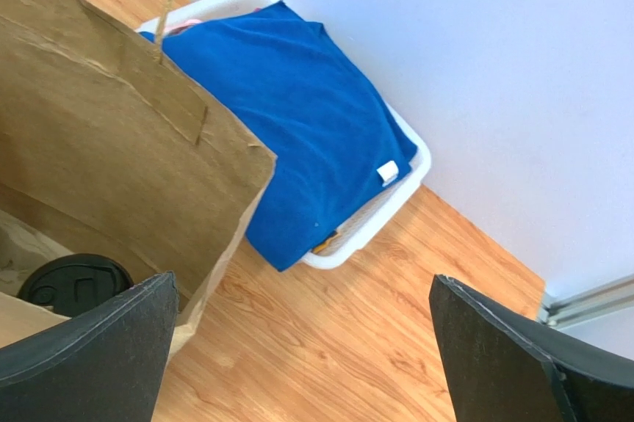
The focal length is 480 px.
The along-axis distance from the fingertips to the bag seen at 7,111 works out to 22.9 cm.
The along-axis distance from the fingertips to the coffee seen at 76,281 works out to 16.5 cm.
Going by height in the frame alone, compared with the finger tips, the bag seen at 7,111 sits higher.
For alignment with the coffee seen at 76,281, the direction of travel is left.
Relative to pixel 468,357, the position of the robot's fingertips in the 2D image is higher.
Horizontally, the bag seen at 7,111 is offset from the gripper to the left.
